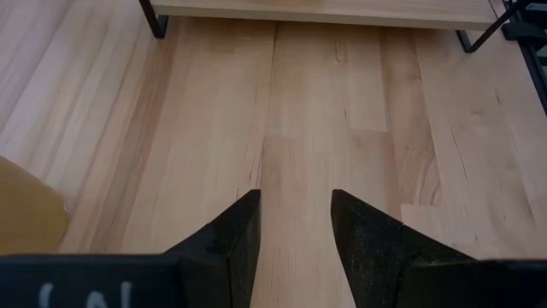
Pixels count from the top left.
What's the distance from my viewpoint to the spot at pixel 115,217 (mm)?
245 millimeters

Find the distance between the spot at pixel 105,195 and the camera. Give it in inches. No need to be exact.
10 inches

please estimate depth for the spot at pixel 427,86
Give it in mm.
336 millimeters

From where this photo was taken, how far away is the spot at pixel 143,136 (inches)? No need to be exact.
11 inches

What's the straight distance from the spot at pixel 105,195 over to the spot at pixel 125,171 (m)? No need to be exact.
0.03 meters

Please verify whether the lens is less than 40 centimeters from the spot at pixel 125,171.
Yes

